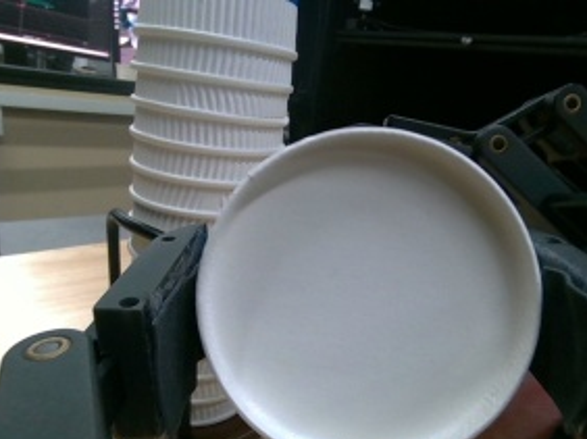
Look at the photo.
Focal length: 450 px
- the ribbed paper cup seen at (192, 50) measured width: 1.6cm
- max dimension of the ribbed paper cup seen at (192, 50): 6.8cm
- camera depth of the ribbed paper cup seen at (192, 50): 19.1cm
